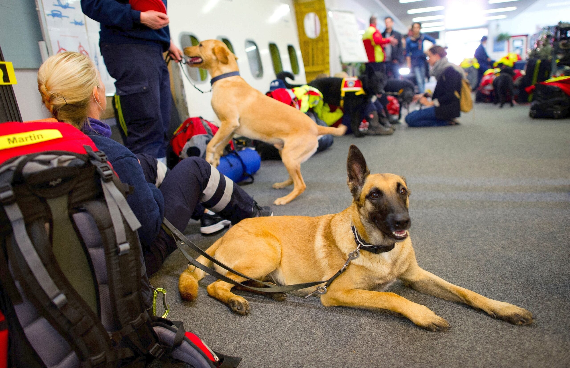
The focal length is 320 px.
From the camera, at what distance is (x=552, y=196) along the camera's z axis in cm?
270

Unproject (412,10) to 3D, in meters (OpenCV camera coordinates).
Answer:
(7.38, -10.08, 18.59)

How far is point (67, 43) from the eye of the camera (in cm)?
310

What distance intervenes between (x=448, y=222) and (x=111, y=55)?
2.90 meters

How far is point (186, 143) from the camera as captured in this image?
11.7 ft

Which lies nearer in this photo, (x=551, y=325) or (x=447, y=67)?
(x=551, y=325)

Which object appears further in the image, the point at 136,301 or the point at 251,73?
the point at 251,73

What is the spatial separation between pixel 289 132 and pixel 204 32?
294 centimetres

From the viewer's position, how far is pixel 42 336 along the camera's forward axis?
0.87 meters

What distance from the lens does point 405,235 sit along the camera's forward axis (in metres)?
1.39

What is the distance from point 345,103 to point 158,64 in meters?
4.05

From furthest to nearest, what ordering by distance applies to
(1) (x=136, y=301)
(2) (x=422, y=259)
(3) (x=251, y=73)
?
(3) (x=251, y=73) > (2) (x=422, y=259) > (1) (x=136, y=301)

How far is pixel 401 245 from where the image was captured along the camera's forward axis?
1537 mm

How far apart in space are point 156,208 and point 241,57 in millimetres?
5182

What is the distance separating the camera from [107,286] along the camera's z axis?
0.98 meters

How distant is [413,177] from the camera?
11.9 ft

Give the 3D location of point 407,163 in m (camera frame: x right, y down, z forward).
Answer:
(1.61, -0.27, 4.21)

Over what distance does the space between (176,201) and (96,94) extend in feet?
2.16

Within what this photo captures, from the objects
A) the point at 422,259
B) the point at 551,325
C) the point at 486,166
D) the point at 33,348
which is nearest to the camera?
the point at 33,348

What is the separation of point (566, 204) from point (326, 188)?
2003 millimetres

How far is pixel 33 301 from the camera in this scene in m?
0.83

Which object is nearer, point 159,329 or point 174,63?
point 159,329

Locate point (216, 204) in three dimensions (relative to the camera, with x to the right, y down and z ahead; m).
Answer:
(-0.46, 0.14, 2.13)
